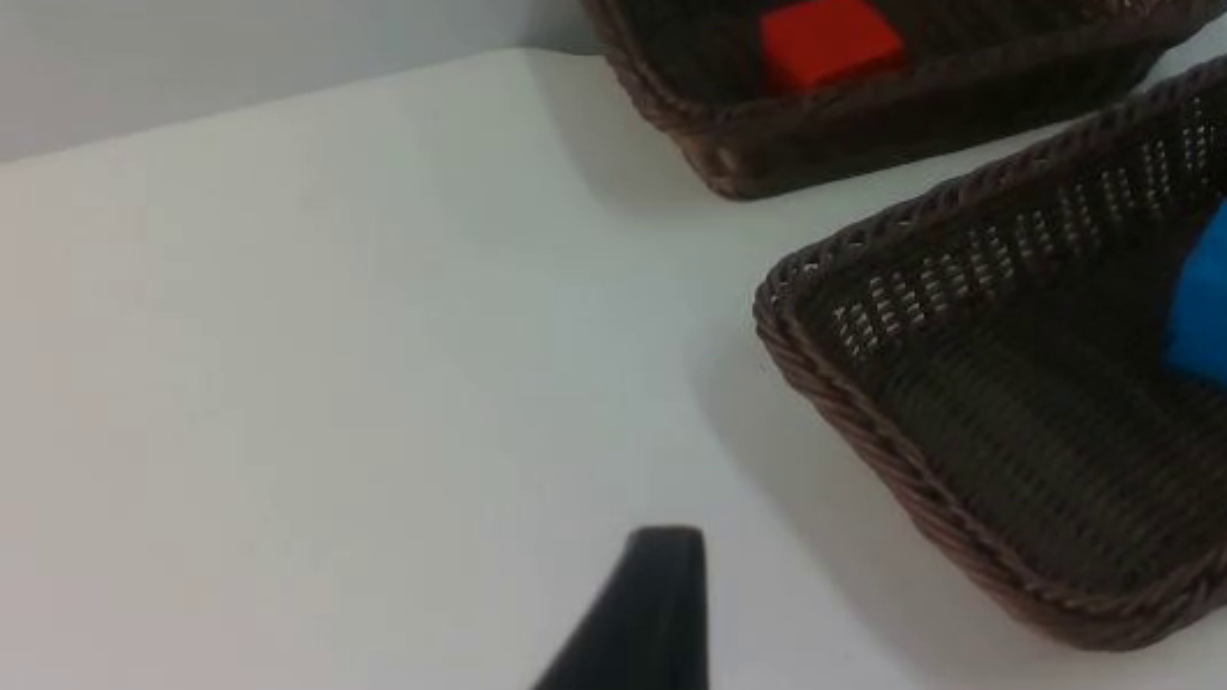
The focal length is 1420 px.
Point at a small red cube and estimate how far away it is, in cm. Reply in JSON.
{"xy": [827, 38], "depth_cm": 64.2}
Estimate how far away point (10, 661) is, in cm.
48.3
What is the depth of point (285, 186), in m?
0.67
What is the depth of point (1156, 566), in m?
0.49
